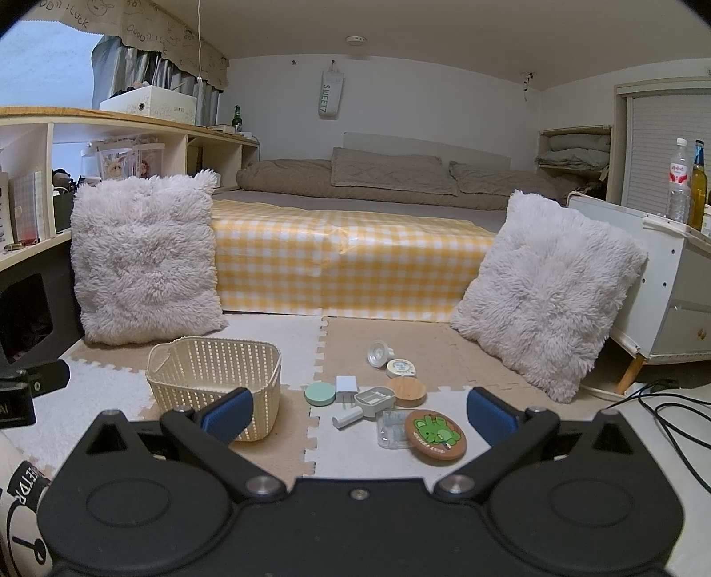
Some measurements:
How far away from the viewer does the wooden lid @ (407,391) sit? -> 0.54 m.
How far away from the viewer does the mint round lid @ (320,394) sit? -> 0.52 m.
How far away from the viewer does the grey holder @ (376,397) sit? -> 0.52 m.
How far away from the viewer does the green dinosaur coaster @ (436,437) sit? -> 0.43 m.
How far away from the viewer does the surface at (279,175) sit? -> 1.74 m.
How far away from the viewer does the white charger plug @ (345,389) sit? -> 0.53 m.
